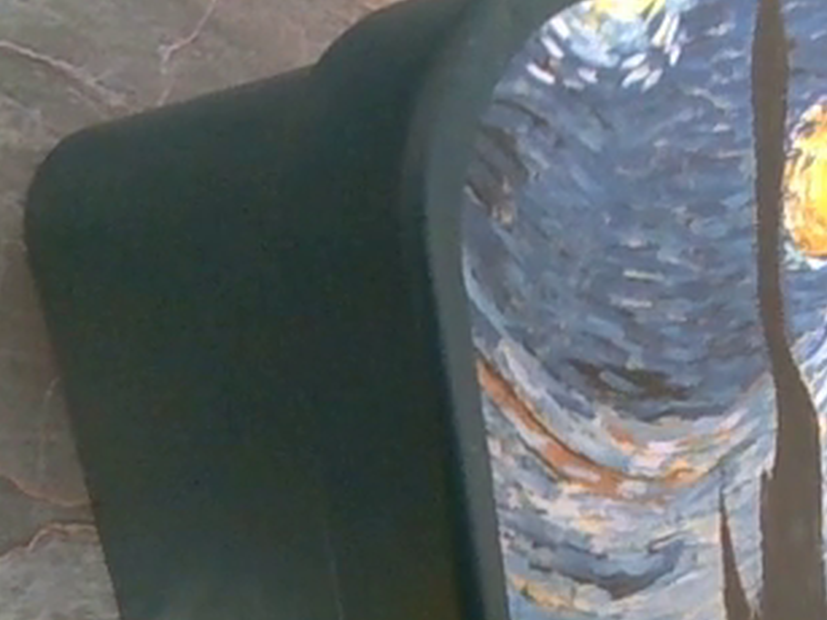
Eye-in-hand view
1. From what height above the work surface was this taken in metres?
Roughly 0.122 m
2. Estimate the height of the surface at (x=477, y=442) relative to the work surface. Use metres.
Roughly 0.075 m
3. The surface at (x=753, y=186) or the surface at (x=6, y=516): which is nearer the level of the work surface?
The surface at (x=6, y=516)
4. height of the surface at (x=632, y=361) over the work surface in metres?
Roughly 0.075 m
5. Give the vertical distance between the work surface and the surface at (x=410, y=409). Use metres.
Roughly 0.072 m
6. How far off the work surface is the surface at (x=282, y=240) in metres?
Roughly 0.060 m
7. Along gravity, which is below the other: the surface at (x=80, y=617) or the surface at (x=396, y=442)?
The surface at (x=80, y=617)
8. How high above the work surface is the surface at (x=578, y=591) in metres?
Roughly 0.075 m
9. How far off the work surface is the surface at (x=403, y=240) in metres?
Roughly 0.074 m
